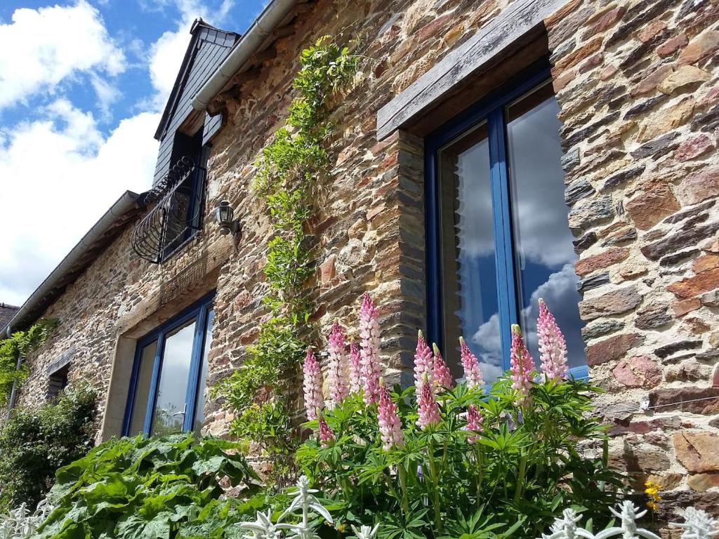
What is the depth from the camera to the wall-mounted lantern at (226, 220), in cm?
586.3
